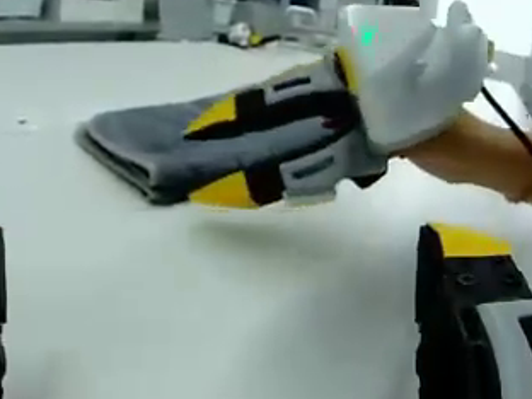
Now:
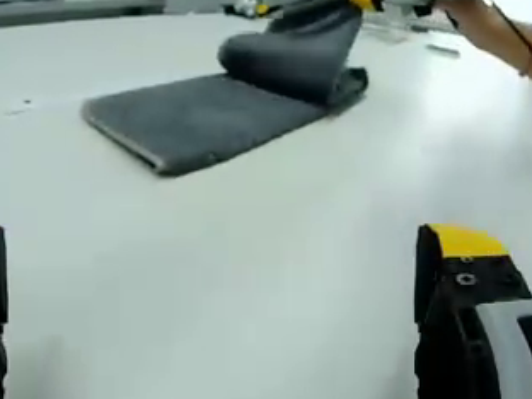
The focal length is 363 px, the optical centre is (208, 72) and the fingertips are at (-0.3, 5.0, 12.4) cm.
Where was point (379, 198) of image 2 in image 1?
[375, 221]
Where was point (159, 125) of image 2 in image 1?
[155, 148]
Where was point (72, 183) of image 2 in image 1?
[68, 201]
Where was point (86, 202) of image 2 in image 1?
[81, 220]
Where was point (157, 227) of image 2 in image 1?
[153, 248]
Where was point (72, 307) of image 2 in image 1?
[70, 321]
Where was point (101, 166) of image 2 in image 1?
[97, 185]
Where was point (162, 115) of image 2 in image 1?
[158, 138]
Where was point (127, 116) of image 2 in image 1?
[122, 138]
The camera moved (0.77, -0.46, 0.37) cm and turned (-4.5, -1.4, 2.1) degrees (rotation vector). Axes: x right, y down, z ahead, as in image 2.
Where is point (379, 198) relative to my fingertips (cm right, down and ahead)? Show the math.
Match in image 1: (375, 221)
Lens distortion: too large to triangulate
Estimated depth ≈ 24.3 cm
Right of the camera ≈ 13.0 cm
Down from the camera ≈ 9.6 cm
Offset = (right, down, depth) - fingertips = (13.0, 9.6, 24.3) - (-0.3, 5.0, 12.4) = (13.3, 4.6, 11.9) cm
Between the fingers? no
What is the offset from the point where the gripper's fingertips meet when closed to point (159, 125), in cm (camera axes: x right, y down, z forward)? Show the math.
Match in image 1: (155, 148)
Lens distortion: small
With the camera's turn undone = (155, 148) rotated by (4.5, 1.4, -2.1) degrees = (167, 120)
Disparity in x = 167 - 159 = 8 px, too small to triangulate
Estimated depth ≈ 33.3 cm
Right of the camera = (x - centre x) × depth / focal length = (159 - 208) × 33.3 / 363 = -4.5 cm
Down from the camera = (y - centre y) × depth / focal length = (125 - 72) × 33.3 / 363 = 4.9 cm
Offset = (right, down, depth) - fingertips = (-4.5, 4.9, 33.3) - (-0.3, 5.0, 12.4) = (-4.2, -0.1, 20.9) cm
Between the fingers? no
